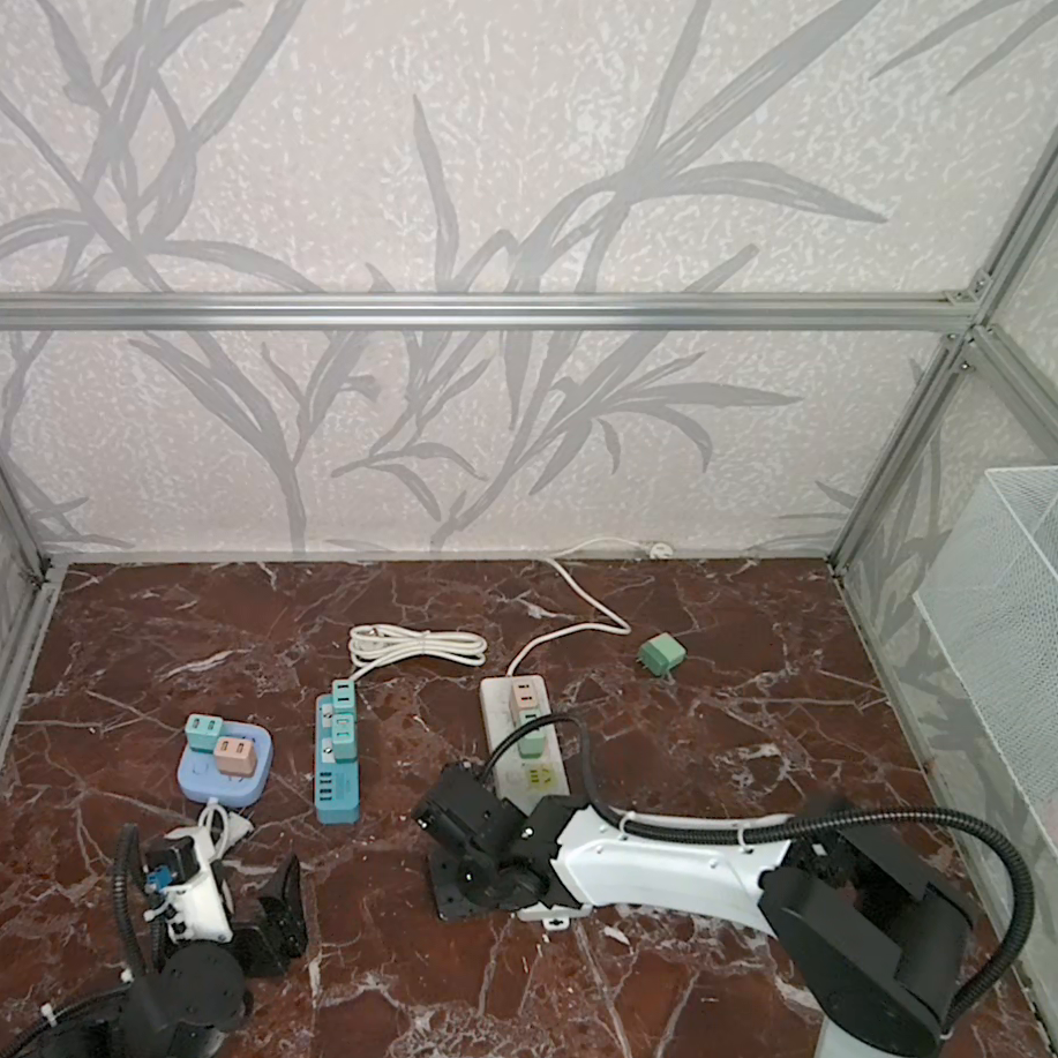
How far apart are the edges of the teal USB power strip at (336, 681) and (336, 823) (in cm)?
16.4
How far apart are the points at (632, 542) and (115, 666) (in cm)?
76.6
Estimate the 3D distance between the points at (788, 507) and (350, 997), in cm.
90.7
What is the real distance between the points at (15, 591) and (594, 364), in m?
0.882
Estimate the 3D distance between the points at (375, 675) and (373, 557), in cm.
22.4
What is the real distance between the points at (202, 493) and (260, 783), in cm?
44.7
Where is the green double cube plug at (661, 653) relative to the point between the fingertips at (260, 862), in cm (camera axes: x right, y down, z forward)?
46.8, -18.6, 32.3
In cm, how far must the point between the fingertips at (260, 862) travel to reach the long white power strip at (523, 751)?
35.4
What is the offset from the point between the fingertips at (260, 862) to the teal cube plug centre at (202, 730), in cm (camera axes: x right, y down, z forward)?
-9.8, -10.0, 18.9
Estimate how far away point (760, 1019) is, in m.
0.847
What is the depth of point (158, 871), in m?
0.646
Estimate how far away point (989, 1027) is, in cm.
83.7
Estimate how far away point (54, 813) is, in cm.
98.8
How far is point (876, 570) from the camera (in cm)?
122.7
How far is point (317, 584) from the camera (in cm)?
123.1
